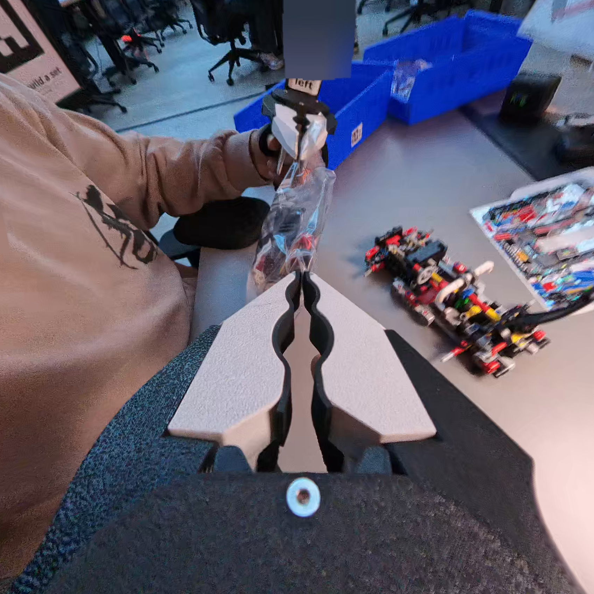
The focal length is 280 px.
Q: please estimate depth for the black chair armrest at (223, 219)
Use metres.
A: around 0.517 m
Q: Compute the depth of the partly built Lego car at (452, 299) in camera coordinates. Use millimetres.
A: around 325 mm
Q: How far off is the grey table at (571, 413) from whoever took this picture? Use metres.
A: around 0.264 m
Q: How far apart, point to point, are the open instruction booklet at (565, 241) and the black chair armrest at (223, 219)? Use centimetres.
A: around 51.9 cm
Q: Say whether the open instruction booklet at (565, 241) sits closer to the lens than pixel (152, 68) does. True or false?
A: true
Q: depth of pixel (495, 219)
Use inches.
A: around 16.4 in
